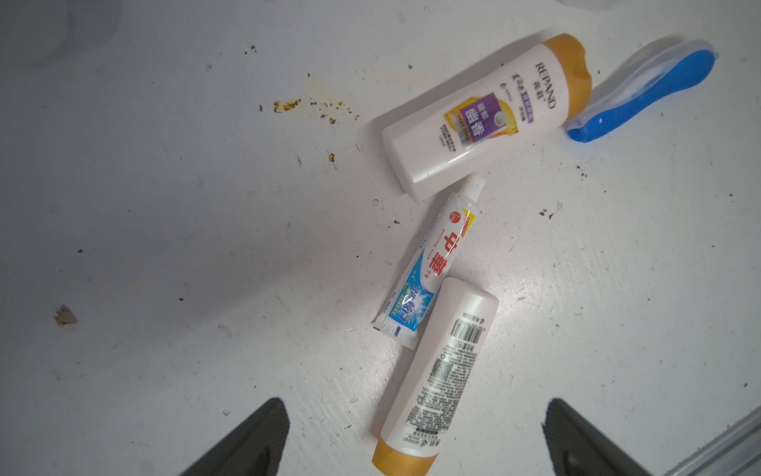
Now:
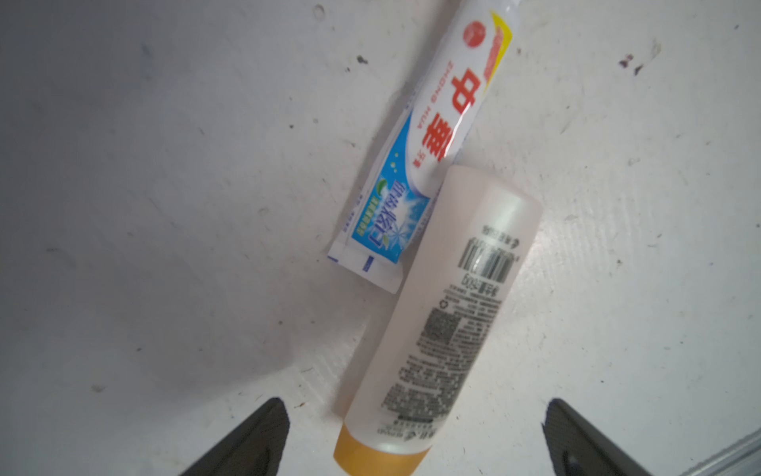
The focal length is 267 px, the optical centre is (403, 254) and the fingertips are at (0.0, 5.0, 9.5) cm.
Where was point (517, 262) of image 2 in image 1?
[484, 331]
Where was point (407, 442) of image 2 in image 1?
[422, 448]
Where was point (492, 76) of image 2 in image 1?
[465, 234]
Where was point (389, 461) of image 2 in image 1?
[410, 462]
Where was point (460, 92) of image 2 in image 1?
[449, 242]
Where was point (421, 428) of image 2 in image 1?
[430, 438]
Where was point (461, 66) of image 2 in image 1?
[449, 231]
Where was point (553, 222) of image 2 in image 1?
[510, 302]
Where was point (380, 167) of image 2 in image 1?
[405, 278]
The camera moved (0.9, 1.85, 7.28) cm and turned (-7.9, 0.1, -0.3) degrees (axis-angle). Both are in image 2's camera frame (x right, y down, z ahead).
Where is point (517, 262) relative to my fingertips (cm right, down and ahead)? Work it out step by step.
In image 1: (484, 331)
Lens distortion: small
Corrected for the turn = (484, 331) rotated by (7.9, -0.1, 0.3) degrees = (481, 293)
Shift in x = 481 - 517 = -36 px
Pixels from centre = 481 - 403 = 78 px
Depth = (focal length * move right - pixels from centre * move ahead) / shift = (267 * 0.9 - 78 * 7.28) / (-36) = (240.3 - 567.84) / (-36) = -327.54 / (-36) = 9.1 cm
Right of the camera = (x - centre x) * depth / focal length = (517 - 403) * 9.1 / 267 = 3.9 cm
Down from the camera = (y - centre y) * depth / focal length = (262 - 254) * 9.1 / 267 = 0.3 cm
Offset = (right, down, depth) - fingertips = (3.9, 0.3, 9.1) - (0.0, 5.0, 9.5) = (3.9, -4.7, -0.4) cm
Would closing now pinch that exact spot? no
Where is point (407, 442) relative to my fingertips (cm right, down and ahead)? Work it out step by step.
In image 1: (422, 448)
Lens distortion: small, but non-square pixels can throw off triangulation
Estimated depth ≈ 10.4 cm
Right of the camera ≈ 0.1 cm
Down from the camera ≈ 6.8 cm
Offset = (right, down, depth) - fingertips = (0.1, 6.8, 10.4) - (0.0, 5.0, 9.5) = (0.1, 1.8, 0.9) cm
Would closing now pinch that exact spot? no
